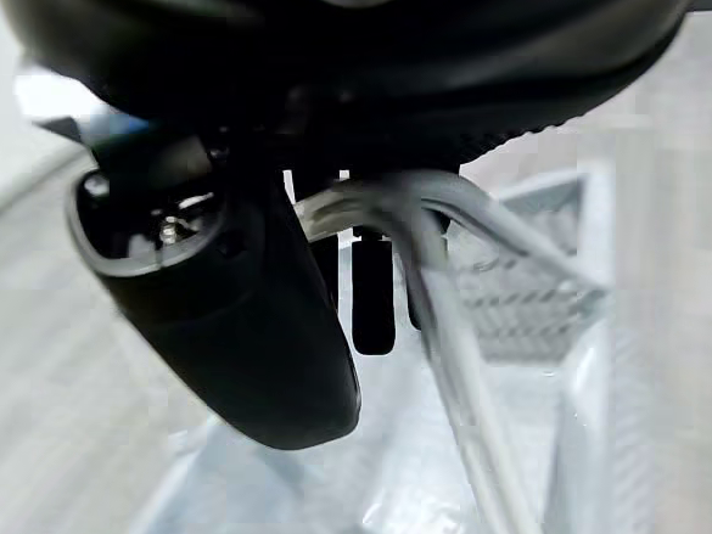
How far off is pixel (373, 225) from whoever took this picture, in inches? 3.8 in.
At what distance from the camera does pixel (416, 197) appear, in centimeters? 9.1 cm.
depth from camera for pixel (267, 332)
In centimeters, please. 6.7 cm.
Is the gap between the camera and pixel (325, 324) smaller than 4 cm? Nope.
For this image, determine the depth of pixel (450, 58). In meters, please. 0.049 m.
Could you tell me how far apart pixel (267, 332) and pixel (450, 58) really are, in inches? 2.0 in.
